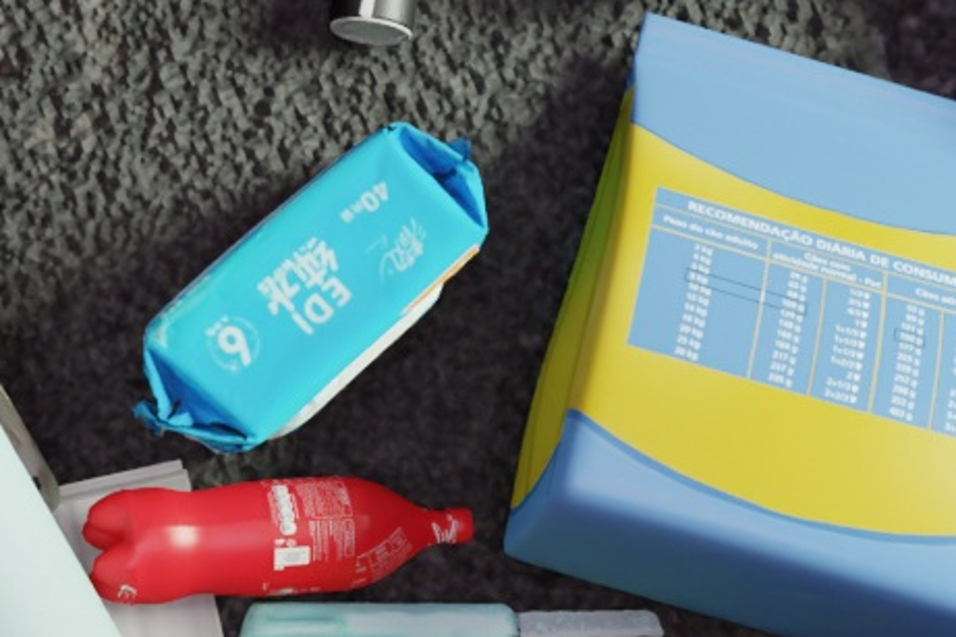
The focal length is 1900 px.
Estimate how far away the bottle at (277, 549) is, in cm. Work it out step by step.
Endpoints: (85, 542), (474, 519)
Physical span ≈ 14.1 cm
Apparent span = sqrt((474 - 85)^2 + (542 - 519)^2) = 390 px
Depth = focal length * physical span / apparent span = 1900 * 14.1 / 390 = 68.7 cm
